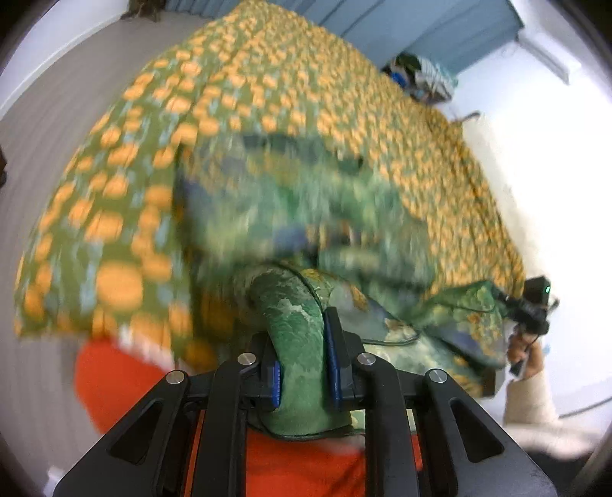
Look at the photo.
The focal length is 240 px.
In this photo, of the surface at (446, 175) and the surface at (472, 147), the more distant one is the surface at (472, 147).
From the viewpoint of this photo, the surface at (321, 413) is 70 millimetres away.
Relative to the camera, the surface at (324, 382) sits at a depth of 77 millimetres.
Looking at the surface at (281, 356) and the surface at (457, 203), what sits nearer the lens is the surface at (281, 356).
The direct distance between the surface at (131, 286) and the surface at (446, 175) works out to 1433 millimetres.
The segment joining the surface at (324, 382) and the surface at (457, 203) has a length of 1340 millimetres.
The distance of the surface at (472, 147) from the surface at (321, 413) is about 2054 millimetres.
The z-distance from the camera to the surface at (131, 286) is 199 millimetres.
